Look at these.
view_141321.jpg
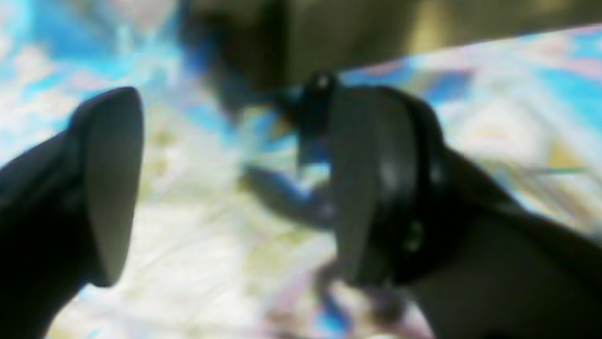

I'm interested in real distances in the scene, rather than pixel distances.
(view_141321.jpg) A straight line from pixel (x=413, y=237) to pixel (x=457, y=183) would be 0.013 meters long.
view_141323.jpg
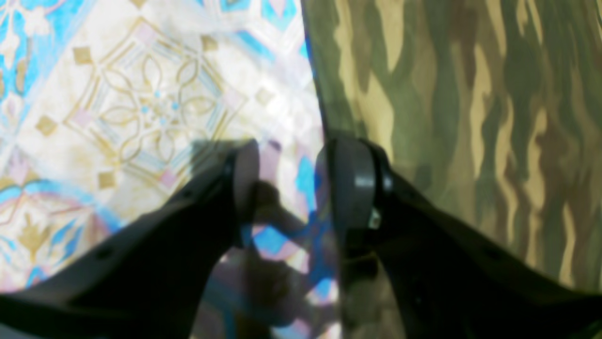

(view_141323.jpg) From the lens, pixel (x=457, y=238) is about 0.063 meters away.
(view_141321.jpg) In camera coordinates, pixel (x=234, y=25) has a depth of 0.162 meters.
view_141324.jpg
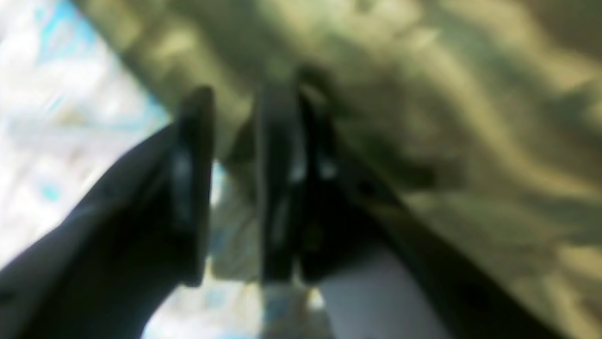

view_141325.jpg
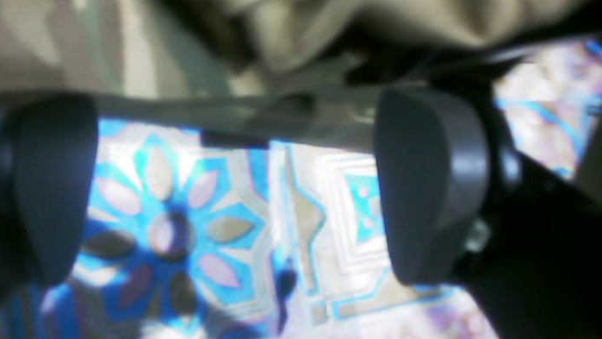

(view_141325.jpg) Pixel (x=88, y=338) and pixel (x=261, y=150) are 0.091 meters apart.
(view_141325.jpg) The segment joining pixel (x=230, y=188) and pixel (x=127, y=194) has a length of 0.038 meters.
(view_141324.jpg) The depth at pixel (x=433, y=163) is 0.182 meters.
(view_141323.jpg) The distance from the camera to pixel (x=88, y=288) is 0.047 meters.
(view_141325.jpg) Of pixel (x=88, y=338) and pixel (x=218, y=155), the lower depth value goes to pixel (x=88, y=338).
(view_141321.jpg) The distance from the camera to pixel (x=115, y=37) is 0.163 meters.
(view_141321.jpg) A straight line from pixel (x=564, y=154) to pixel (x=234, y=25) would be 0.131 meters long.
